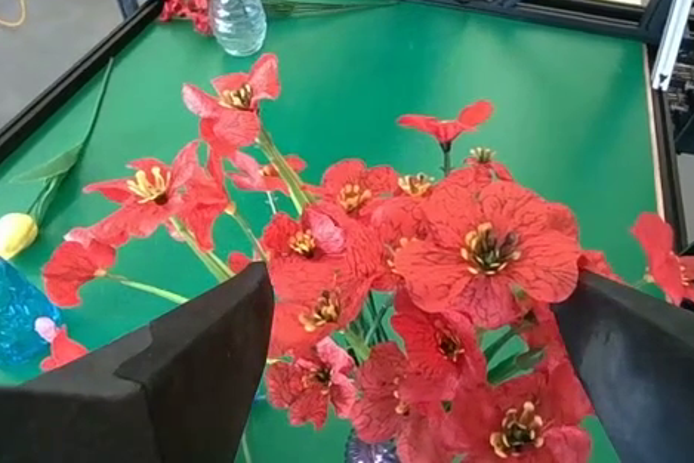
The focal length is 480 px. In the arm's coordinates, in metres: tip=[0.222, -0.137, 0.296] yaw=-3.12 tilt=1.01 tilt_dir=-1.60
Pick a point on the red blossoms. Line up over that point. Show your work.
Red blossoms: at (466, 250)
Going straight down, the gripper lands at: (418, 284)
Offset right in the picture ≈ 0.010 m
Offset up in the picture ≈ 0.004 m
Picture right, in the arm's axes = (cos(yaw), sin(yaw)) = (cos(-3.12), sin(-3.12)) = (-1.000, -0.022)
Picture up, in the arm's axes = (-sin(yaw), cos(yaw)) = (0.022, -1.000)
Move = offset right · picture right + offset up · picture up = 0.010 · (-1.000, -0.022) + 0.004 · (0.022, -1.000) = (-0.010, -0.004) m
Goal = tip + move = (0.222, -0.137) + (-0.010, -0.004) = (0.212, -0.141) m
Distance to move = √((-0.010)² + (-0.004)²) = 0.011 m
Lined up before moving (within 0.02 m)? 0.011 < 0.02, so yes
